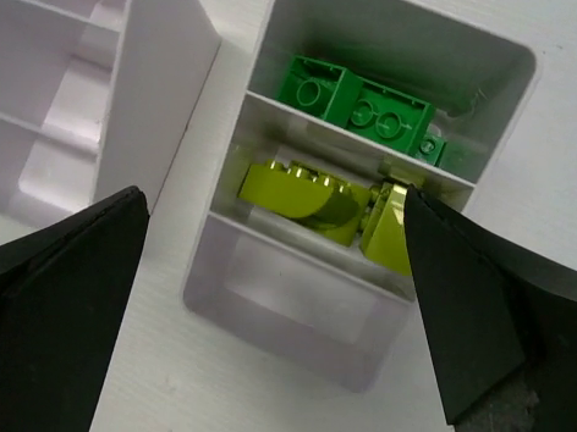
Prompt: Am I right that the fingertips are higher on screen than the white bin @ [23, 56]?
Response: no

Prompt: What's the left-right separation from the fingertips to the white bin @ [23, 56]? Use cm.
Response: left: 15 cm

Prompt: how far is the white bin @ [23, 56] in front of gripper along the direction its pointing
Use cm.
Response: 13 cm

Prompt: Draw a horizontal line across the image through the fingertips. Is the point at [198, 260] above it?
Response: no

